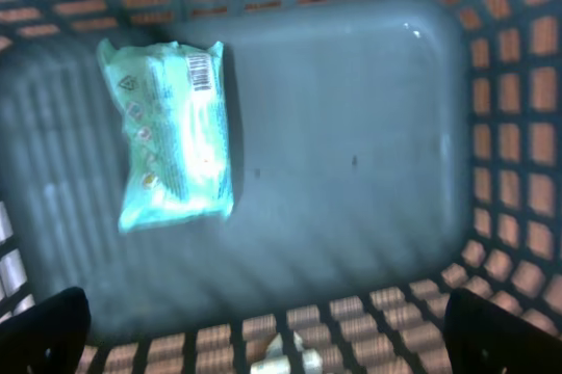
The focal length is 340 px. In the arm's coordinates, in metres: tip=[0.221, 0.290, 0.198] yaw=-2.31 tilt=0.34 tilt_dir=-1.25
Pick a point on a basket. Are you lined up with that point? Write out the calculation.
Basket: at (517, 258)
Spot straight below the gripper: (224, 201)
Error right in the image: about 0.214 m
Error up in the image: about -0.040 m
Image right, in the arm's axes = (cos(yaw), sin(yaw)) = (cos(-2.31), sin(-2.31)) = (-0.674, -0.739)
Image up, in the arm's axes = (-sin(yaw), cos(yaw)) = (0.739, -0.674)
Move = error right * image right + error up * image up = 0.214 * (-0.674, -0.739) + (-0.040) * (0.739, -0.674) = (-0.174, -0.131) m
New position = tip + move = (0.221, 0.290) + (-0.174, -0.131) = (0.047, 0.159) m
Distance to move = sqrt((-0.174)^2 + (-0.131)^2) = 0.218 m
Lined up (within 0.02 m)? 0.218 >= 0.02, so no
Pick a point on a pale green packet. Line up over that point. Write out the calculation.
Pale green packet: at (163, 77)
Spot straight below the gripper: (224, 201)
Error right in the image: about -0.039 m
Error up in the image: about 0.085 m
Image right, in the arm's axes = (cos(yaw), sin(yaw)) = (cos(-2.31), sin(-2.31)) = (-0.674, -0.739)
Image up, in the arm's axes = (-sin(yaw), cos(yaw)) = (0.739, -0.674)
Move = error right * image right + error up * image up = -0.039 * (-0.674, -0.739) + 0.085 * (0.739, -0.674) = (0.089, -0.028) m
New position = tip + move = (0.221, 0.290) + (0.089, -0.028) = (0.310, 0.262) m
Distance to move = sqrt(0.089^2 + (-0.028)^2) = 0.093 m
Already lined up (within 0.02 m)? 0.093 >= 0.02, so no
